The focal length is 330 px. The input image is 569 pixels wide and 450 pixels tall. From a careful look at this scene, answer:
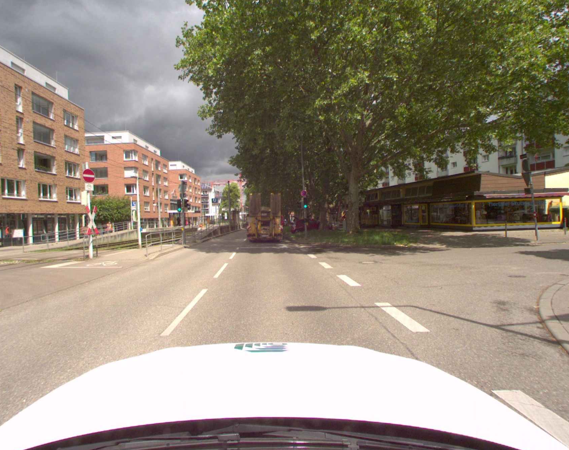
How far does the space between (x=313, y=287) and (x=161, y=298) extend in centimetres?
328

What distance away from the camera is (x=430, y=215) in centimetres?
2731

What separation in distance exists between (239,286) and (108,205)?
38.8 meters

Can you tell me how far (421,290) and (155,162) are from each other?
65479 mm

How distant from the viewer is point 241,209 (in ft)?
221

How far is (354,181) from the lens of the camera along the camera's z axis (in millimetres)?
21764

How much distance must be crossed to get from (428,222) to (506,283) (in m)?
21.0

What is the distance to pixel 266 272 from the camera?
9644mm

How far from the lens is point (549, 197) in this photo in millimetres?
22132

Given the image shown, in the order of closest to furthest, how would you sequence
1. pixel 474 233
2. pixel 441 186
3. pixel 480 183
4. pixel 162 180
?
pixel 474 233 → pixel 480 183 → pixel 441 186 → pixel 162 180

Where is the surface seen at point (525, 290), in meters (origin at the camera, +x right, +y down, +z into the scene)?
(4.71, 1.26, 6.93)

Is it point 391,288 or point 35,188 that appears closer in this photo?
point 391,288

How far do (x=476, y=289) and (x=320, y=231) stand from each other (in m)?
21.2

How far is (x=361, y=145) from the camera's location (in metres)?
21.5

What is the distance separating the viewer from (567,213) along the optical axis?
22.4 meters

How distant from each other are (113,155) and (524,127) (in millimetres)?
53201

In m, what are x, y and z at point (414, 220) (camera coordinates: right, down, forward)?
(10.97, -0.44, 29.10)

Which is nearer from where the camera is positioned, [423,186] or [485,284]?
[485,284]

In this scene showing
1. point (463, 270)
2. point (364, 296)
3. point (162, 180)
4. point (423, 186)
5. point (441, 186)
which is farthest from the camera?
point (162, 180)

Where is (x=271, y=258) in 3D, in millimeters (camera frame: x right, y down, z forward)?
(-633, 1334, 13421)

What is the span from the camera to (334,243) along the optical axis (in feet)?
64.3

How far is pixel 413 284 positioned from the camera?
25.0 ft

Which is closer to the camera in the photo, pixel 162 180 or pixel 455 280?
pixel 455 280
